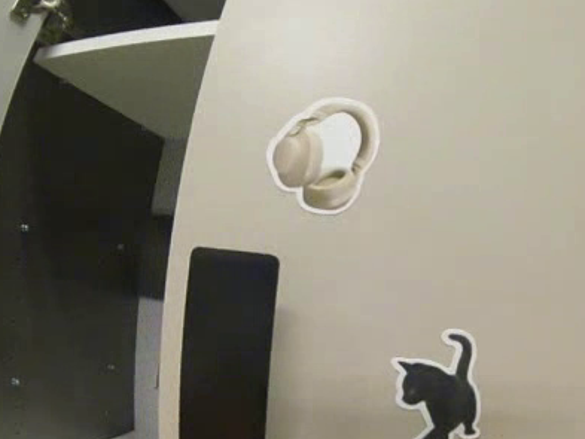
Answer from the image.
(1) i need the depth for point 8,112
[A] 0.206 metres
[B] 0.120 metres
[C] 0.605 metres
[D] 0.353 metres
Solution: [D]
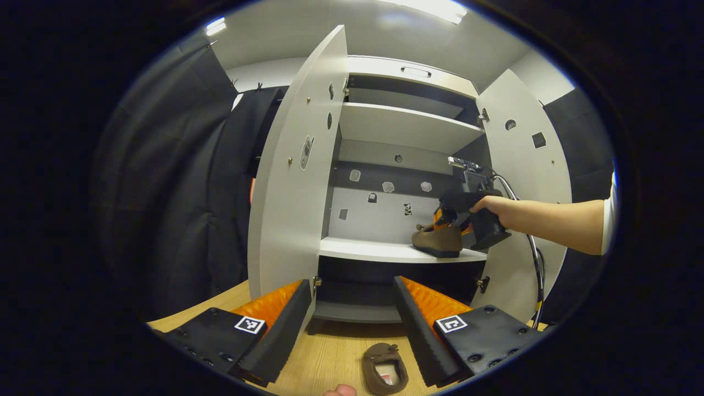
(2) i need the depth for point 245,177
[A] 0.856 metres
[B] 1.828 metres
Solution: [A]
